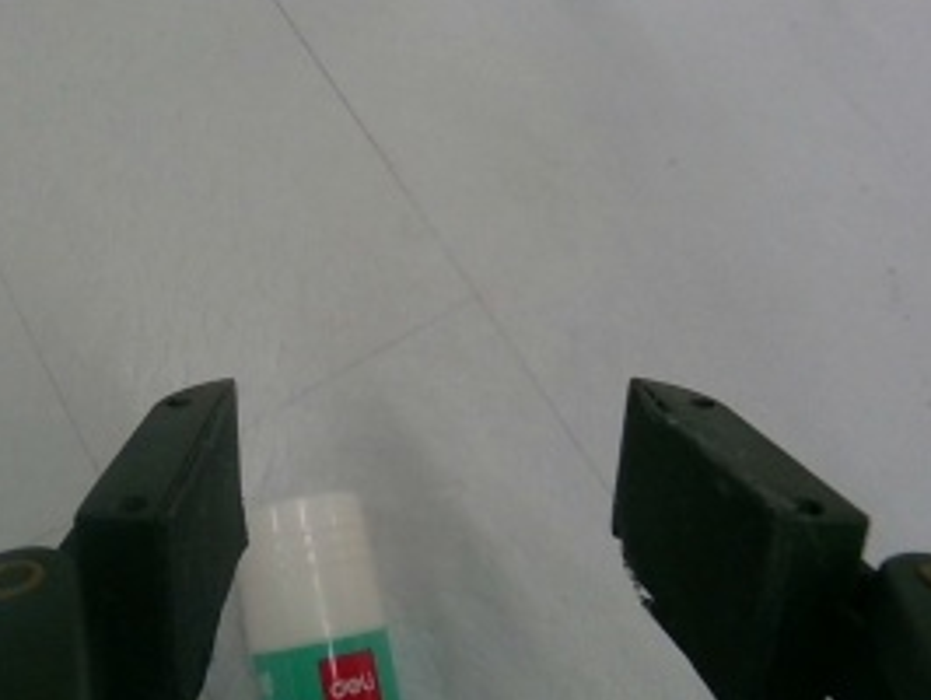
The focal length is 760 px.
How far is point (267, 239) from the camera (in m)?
0.177
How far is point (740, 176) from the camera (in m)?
0.182
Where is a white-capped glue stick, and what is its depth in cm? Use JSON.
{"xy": [309, 589], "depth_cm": 13.4}
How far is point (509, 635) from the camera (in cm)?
15.6
